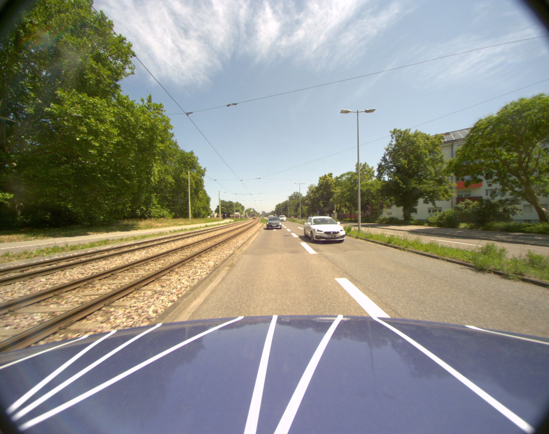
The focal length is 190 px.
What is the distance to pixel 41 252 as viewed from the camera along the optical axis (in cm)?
769

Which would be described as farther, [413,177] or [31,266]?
[413,177]

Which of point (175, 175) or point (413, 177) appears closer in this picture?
point (413, 177)

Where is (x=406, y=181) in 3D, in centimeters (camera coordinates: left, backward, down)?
(-1648, -2425, -474)

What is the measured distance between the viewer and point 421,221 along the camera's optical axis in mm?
25128

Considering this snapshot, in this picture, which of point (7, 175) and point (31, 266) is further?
point (7, 175)

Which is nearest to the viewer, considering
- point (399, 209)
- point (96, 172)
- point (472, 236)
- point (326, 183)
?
point (472, 236)

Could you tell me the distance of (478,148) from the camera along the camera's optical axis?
14907 mm

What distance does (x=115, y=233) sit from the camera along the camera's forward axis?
16.2 meters

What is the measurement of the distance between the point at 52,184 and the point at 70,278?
48.6ft

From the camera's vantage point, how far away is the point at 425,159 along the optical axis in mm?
24670

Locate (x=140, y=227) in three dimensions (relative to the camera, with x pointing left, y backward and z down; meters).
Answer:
(15.09, -21.47, 0.87)

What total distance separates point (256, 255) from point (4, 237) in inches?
671

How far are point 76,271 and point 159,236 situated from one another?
30.0 ft

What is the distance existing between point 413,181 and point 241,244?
2402cm

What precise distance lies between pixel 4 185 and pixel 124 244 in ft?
40.0

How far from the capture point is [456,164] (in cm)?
1776

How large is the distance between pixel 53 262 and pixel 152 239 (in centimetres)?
595

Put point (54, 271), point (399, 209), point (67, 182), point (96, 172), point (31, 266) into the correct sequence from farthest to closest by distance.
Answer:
1. point (399, 209)
2. point (96, 172)
3. point (67, 182)
4. point (31, 266)
5. point (54, 271)

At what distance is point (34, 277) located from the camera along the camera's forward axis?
470 centimetres

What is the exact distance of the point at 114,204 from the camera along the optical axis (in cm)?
2070

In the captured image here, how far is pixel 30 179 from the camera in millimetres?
15129

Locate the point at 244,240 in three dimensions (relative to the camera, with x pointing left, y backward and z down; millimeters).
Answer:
(2011, -12545, 1388)
